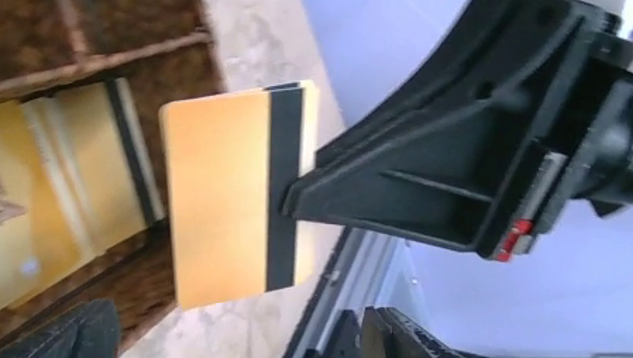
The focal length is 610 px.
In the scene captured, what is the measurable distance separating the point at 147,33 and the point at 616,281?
607 mm

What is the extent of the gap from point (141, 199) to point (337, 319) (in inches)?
11.48

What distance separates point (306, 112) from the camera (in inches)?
8.43

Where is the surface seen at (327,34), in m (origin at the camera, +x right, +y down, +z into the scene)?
(0.010, -0.152, 0.656)

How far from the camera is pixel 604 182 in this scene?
0.27 m

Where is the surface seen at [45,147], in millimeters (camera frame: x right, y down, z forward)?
(-134, -16, 291)

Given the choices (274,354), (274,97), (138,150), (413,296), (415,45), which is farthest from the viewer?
(413,296)

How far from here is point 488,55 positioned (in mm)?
234

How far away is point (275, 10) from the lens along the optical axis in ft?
1.82

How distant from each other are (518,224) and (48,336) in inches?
7.35

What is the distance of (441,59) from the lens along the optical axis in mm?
245

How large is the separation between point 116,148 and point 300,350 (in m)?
0.27

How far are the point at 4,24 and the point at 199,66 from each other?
106mm

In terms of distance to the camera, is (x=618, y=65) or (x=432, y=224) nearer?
(x=618, y=65)

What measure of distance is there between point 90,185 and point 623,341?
0.68 m

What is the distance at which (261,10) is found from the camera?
0.53 m

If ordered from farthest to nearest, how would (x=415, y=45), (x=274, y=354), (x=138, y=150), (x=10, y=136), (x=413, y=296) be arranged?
(x=413, y=296) > (x=415, y=45) > (x=274, y=354) > (x=138, y=150) > (x=10, y=136)

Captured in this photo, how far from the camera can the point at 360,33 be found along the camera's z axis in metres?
0.65

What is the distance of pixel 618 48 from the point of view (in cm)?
22.3

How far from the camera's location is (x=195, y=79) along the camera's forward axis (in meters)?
0.33

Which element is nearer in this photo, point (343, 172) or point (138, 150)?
point (343, 172)

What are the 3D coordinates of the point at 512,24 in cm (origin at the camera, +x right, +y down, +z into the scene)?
(7.2, -5.7, 23.4)

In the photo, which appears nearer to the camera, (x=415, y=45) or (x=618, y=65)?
(x=618, y=65)
